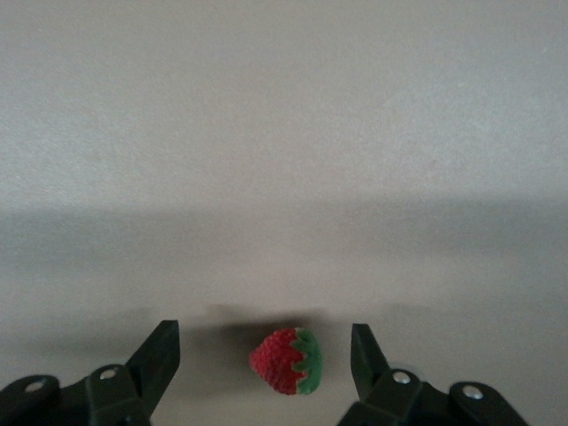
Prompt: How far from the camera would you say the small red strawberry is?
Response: roughly 15.3 cm

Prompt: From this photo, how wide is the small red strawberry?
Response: roughly 3.1 cm

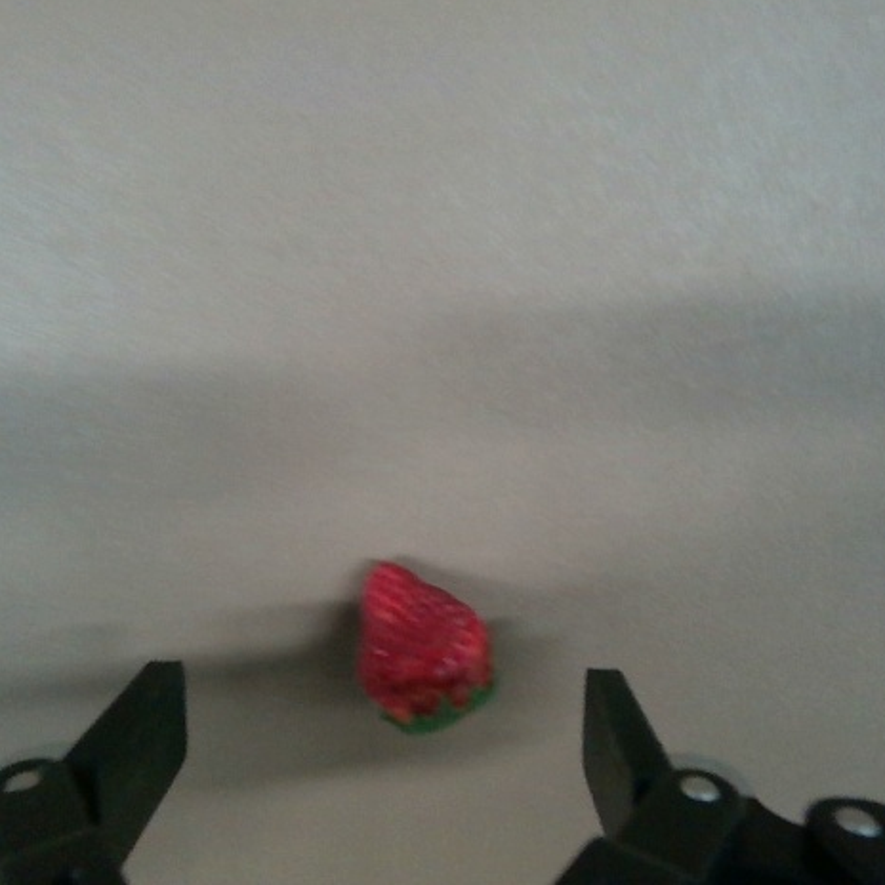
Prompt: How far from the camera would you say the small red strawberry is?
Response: roughly 16.2 cm

